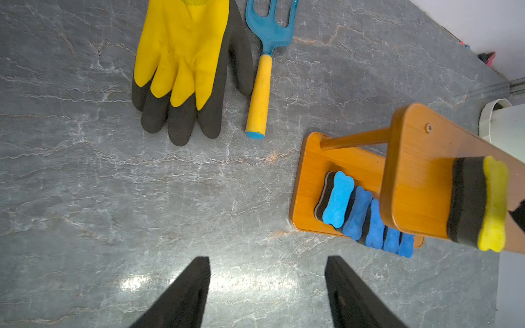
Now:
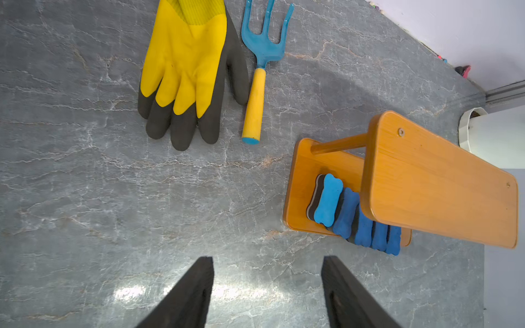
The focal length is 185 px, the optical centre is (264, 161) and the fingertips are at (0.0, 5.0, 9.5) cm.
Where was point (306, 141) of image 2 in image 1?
[315, 136]
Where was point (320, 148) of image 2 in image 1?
[331, 143]
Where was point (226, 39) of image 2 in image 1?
[228, 21]
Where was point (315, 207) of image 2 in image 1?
[324, 206]
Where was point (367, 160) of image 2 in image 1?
[389, 160]
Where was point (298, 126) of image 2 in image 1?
[307, 119]
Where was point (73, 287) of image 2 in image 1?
[67, 290]
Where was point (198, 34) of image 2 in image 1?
[197, 16]
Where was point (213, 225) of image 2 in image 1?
[215, 225]
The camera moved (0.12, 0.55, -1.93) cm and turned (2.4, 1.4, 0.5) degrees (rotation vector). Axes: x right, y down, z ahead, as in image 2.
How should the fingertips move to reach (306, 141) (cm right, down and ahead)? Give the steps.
In image 1: (315, 136)
Lens distortion: small
Without the rotation = (315, 136) rotated by (-2.4, -1.4, -0.5) degrees = (310, 144)
Disparity in x = 310 - 306 = 4 px, too small to triangulate
Depth ≈ 29.4 cm
Right of the camera ≈ 6.7 cm
Down from the camera ≈ -3.0 cm
Offset = (right, down, depth) - fingertips = (6.7, -3.0, 29.4) - (0.0, 5.0, 9.5) = (6.7, -8.0, 19.9) cm
Is that point where the fingertips would close? no
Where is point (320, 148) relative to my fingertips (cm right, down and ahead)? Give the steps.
In image 1: (331, 143)
Lens distortion: small
Without the rotation = (331, 143) rotated by (-2.4, -1.4, -0.5) degrees = (326, 150)
Disparity in x = 326 - 320 = 6 px, too small to triangulate
Depth ≈ 27.7 cm
Right of the camera = (x - centre x) * depth / focal length = (320 - 264) * 27.7 / 185 = 8.4 cm
Down from the camera = (y - centre y) * depth / focal length = (148 - 161) * 27.7 / 185 = -1.9 cm
Offset = (right, down, depth) - fingertips = (8.4, -1.9, 27.7) - (0.0, 5.0, 9.5) = (8.4, -6.9, 18.2) cm
Is that point where the fingertips would close? no
